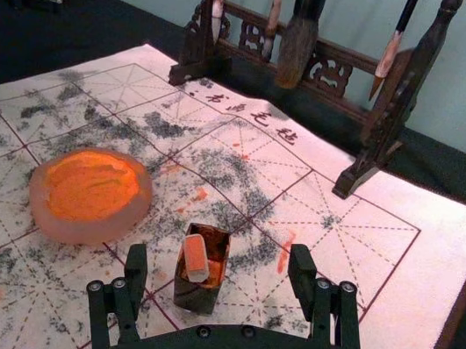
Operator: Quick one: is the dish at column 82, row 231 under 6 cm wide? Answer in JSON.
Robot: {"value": false}
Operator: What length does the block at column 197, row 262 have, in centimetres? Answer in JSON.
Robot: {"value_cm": 2.5}
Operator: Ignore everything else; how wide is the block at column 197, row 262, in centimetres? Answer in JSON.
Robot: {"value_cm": 1.1}
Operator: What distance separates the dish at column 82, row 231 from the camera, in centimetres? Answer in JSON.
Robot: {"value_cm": 24.3}
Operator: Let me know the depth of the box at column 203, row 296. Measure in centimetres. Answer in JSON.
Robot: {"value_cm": 19.5}
